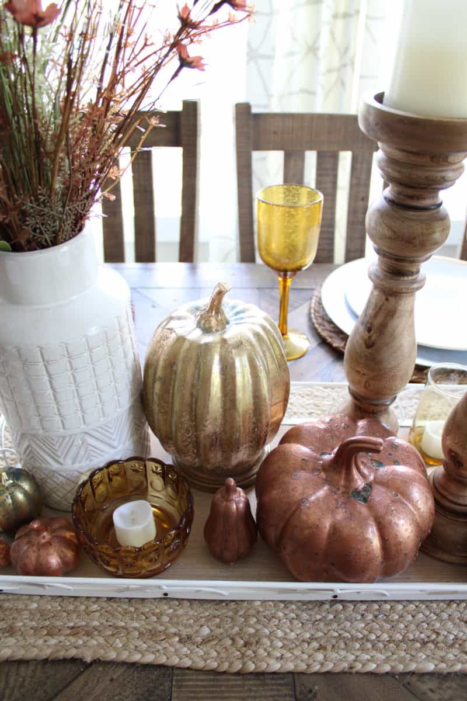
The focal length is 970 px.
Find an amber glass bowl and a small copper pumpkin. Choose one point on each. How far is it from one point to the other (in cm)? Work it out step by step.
Amber glass bowl: pixel (122, 492), depth ~ 87.9 cm
Small copper pumpkin: pixel (343, 501), depth ~ 78.4 cm
Difference across the image ~ 19.1 cm
Depth difference = 87.9 - 78.4 = 9.5 cm
Distance = sqrt(difference across the image**2 + depth difference**2) = sqrt(19.1**2 + 9.5**2) = 21.3 cm
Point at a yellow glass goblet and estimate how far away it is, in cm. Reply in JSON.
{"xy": [288, 245], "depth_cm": 106.3}
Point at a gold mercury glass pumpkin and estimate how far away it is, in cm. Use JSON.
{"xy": [216, 388], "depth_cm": 82.0}
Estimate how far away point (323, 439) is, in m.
0.840
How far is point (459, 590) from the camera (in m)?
0.796
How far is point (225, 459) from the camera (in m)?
0.851
